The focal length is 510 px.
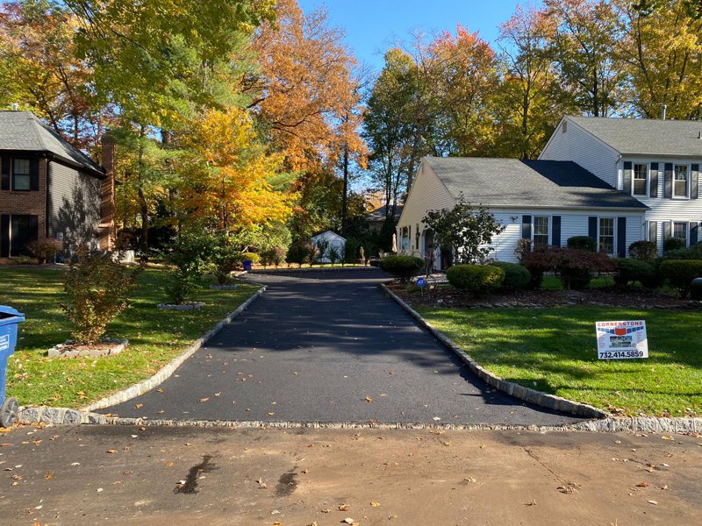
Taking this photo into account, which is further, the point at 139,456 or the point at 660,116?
the point at 660,116

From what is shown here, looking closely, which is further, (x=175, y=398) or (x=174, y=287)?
(x=174, y=287)

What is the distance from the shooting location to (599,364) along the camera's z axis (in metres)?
8.05

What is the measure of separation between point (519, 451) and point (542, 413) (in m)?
1.35

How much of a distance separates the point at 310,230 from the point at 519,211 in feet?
81.5

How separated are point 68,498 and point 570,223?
24.2 metres

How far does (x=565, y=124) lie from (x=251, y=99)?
1888 cm

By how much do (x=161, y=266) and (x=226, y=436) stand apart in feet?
83.4

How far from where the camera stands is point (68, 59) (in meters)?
30.8

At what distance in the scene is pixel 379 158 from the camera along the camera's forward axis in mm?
55250

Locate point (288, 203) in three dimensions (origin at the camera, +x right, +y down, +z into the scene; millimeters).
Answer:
(-3446, -3253, 27969)

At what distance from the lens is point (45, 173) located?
77.4ft

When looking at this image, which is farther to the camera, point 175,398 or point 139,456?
point 175,398

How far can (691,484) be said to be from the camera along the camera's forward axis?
435 centimetres

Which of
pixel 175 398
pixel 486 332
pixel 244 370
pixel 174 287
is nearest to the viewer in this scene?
pixel 175 398

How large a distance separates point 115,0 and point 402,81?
37.6 metres

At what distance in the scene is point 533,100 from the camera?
4212 cm

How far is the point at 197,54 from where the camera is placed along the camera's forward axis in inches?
523

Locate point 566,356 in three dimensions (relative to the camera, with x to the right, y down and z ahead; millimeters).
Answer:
(3582, 1554, 8469)

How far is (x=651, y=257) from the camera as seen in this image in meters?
23.5

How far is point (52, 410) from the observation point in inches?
224

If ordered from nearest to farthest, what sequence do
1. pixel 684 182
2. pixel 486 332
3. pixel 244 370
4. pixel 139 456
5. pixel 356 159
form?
pixel 139 456, pixel 244 370, pixel 486 332, pixel 684 182, pixel 356 159

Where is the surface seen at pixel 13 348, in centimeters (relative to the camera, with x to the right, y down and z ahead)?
(-366, 93, 553)
